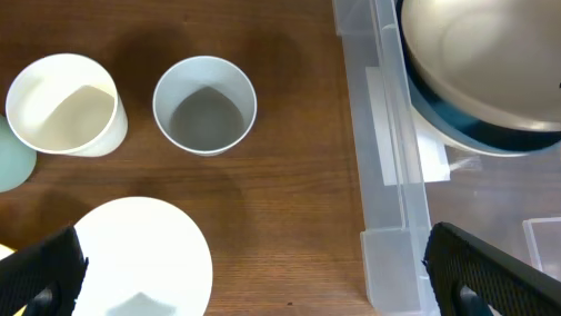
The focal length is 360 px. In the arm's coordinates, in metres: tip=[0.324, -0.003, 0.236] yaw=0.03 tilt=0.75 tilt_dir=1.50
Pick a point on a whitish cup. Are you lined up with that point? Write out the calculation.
Whitish cup: pixel (66, 116)
Where the gripper would land if lowered straight down: (231, 229)
Offset right in the image ≈ -0.154 m
Offset up in the image ≈ 0.096 m
Image right, in the arm's axes = (cos(yaw), sin(yaw)) = (cos(0.03), sin(0.03)) = (1.000, 0.030)
Image up, in the arm's axes = (-sin(yaw), cos(yaw)) = (-0.030, 1.000)
Move = offset right × image right + offset up × image up = -0.154 × (1.000, 0.030) + 0.096 × (-0.030, 1.000) = (-0.157, 0.091) m
Target = tip + move = (0.324, -0.003) + (-0.157, 0.091) = (0.167, 0.088) m
Length of the move = √((-0.157)² + 0.091²) = 0.181 m
Lined up (within 0.02 m)? 0.181 ≥ 0.02, so no
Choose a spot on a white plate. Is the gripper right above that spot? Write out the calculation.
White plate: pixel (508, 3)
Where the gripper would land if lowered straight down: (231, 229)
Offset right in the image ≈ 0.257 m
Offset up in the image ≈ 0.210 m
Image right, in the arm's axes = (cos(yaw), sin(yaw)) = (cos(0.03), sin(0.03)) = (1.000, 0.030)
Image up, in the arm's axes = (-sin(yaw), cos(yaw)) = (-0.030, 1.000)
Move = offset right × image right + offset up × image up = 0.257 × (1.000, 0.030) + 0.210 × (-0.030, 1.000) = (0.251, 0.218) m
Target = tip + move = (0.324, -0.003) + (0.251, 0.218) = (0.575, 0.215) m
Length of the move = √(0.251² + 0.218²) = 0.332 m
Lined up (within 0.02 m)? 0.332 ≥ 0.02, so no
